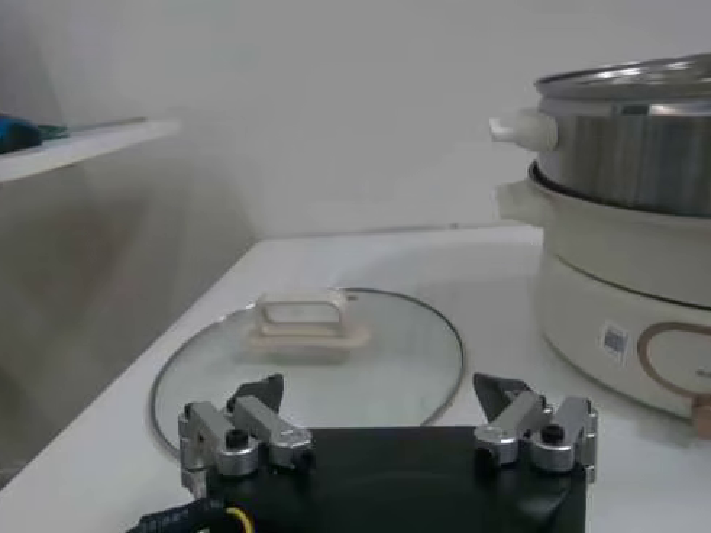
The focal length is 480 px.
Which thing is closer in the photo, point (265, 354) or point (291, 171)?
point (265, 354)

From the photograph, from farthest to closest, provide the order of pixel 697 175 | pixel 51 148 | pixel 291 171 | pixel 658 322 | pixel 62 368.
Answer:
pixel 62 368 > pixel 291 171 > pixel 51 148 > pixel 658 322 > pixel 697 175

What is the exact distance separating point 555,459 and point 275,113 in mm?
661

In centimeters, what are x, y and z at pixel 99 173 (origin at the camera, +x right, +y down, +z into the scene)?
(-42.9, -15.6, 79.1)

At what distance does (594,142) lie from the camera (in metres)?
0.307

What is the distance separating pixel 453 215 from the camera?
732 millimetres

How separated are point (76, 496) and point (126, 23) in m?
0.646

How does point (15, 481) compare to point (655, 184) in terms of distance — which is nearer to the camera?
point (655, 184)

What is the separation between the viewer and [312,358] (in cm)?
44.8

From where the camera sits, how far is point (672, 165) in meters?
0.267

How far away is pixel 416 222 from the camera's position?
0.746m

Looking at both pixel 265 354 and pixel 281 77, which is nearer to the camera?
pixel 265 354

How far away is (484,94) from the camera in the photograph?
2.158 feet

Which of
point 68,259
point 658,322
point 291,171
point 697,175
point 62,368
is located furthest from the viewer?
point 62,368

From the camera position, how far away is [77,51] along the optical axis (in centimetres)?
71.9

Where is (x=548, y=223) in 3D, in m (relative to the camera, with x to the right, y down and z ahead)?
(0.150, -0.033, 0.369)

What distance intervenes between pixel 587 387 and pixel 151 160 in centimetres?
70.2

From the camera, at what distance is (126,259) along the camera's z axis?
851 millimetres

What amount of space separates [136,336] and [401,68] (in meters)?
0.686

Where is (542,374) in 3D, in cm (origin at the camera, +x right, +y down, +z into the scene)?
(15.4, 8.9, 39.1)

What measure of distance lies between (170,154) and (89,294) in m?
0.338

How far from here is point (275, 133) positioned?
0.724 m

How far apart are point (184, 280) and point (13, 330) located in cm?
41.5
